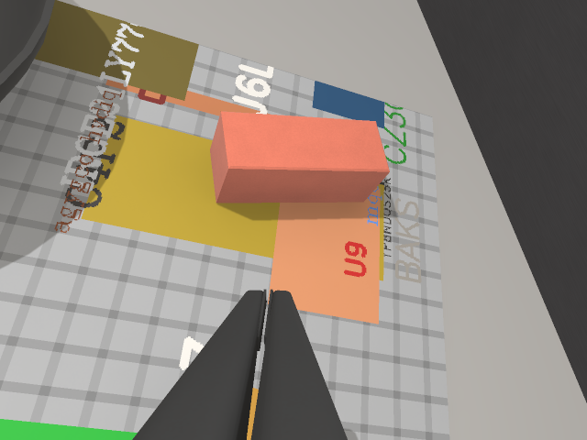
**distance camera the block near (295, 159)
I need it in m. Use a full sentence.**
The picture puts the block near (295, 159) at a depth of 0.243m.

**How far away from the viewer does the point at (102, 297) sit? I need it in m. Use a full sentence.**
From the viewpoint of this photo, the point at (102, 297) is 0.224m away.

**How much distance separates the camera from the point at (543, 148)? I need it in m. Use a full sentence.**
Relative to the camera, the point at (543, 148) sits at a depth of 0.663m.

**Tell me the distance from the viewpoint to the point at (250, 30). I need it in m. Use a full sentence.**
The picture puts the point at (250, 30) at a depth of 0.323m.

**Does the point at (462, 66) lie farther from the camera than the point at (560, 182)? (yes/no)**
yes

**Which lies at the greater depth: the point at (481, 386) or the point at (232, 47)? Use a full sentence.**
Looking at the point at (481, 386) and the point at (232, 47), the one further back is the point at (232, 47).

**Measure the block near (295, 159) to the point at (462, 66), straight line. I need it in m. Use a full sentence.**
The distance from the block near (295, 159) to the point at (462, 66) is 0.654m.

